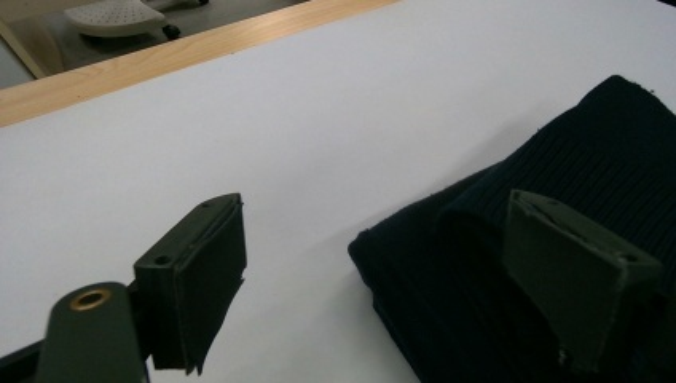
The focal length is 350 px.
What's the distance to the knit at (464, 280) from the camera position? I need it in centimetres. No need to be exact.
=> 14 centimetres.
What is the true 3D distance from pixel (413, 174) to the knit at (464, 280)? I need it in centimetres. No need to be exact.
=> 8 centimetres.
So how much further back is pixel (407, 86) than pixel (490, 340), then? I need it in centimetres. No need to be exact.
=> 13 centimetres.
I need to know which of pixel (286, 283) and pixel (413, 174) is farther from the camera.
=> Pixel (413, 174).
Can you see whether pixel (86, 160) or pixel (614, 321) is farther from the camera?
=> Pixel (86, 160).
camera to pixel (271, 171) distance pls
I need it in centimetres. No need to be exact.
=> 21 centimetres.
